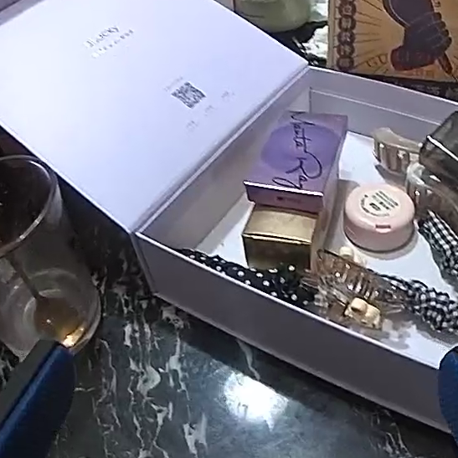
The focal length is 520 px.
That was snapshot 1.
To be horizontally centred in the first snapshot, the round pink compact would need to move left.
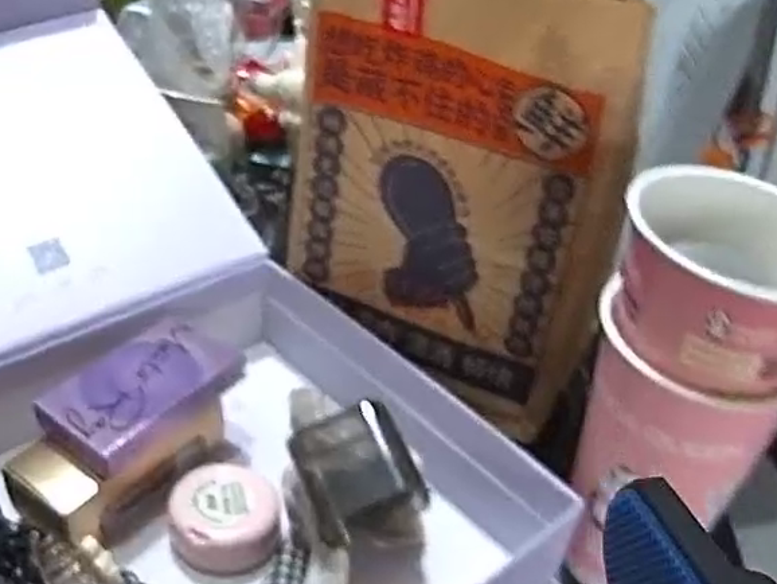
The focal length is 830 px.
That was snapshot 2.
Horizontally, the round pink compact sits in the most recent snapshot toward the left.
